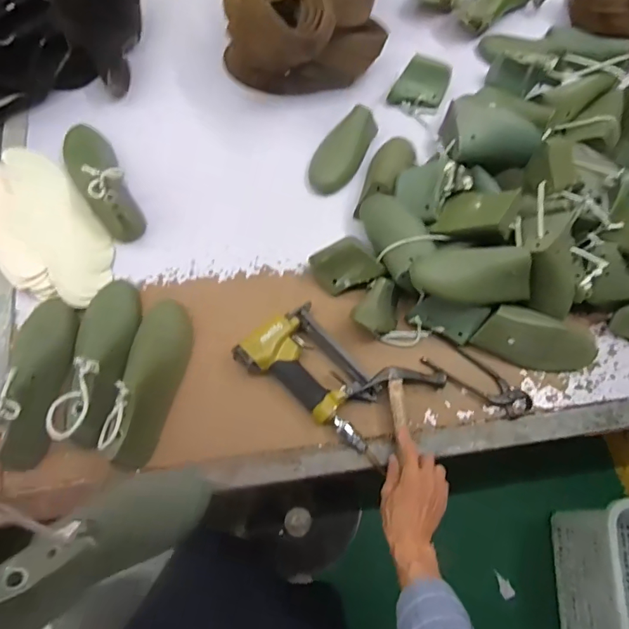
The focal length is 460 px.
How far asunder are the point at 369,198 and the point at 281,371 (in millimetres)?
319

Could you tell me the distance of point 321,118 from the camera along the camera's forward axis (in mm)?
878

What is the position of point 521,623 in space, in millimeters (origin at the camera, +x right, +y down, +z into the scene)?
(529, 789, 1181)

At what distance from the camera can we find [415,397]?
0.693 metres

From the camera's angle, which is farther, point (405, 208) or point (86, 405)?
point (405, 208)

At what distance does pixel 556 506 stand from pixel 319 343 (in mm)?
991

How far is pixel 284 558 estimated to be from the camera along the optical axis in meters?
1.186

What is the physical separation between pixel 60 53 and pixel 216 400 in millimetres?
668

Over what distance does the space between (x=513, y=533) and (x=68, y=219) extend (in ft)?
4.202

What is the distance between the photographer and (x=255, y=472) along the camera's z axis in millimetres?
649

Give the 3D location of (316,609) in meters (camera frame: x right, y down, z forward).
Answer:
(0.003, 0.648, 1.019)

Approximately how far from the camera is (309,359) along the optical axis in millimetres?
686

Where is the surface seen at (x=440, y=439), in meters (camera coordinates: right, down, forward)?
(0.183, 0.181, 0.670)

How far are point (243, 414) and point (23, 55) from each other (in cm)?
69.3

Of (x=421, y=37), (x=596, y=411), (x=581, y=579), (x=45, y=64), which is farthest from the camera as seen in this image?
(x=581, y=579)

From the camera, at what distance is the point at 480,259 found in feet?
2.160

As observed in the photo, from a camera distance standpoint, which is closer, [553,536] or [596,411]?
[596,411]

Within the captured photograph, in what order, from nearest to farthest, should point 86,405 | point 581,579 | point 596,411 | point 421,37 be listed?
1. point 86,405
2. point 596,411
3. point 421,37
4. point 581,579

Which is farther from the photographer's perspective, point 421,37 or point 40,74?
point 421,37

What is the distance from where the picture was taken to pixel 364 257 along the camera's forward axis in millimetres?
712

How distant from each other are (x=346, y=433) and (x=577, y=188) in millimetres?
508

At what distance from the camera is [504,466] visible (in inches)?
50.92

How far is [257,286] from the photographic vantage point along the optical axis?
0.750 meters
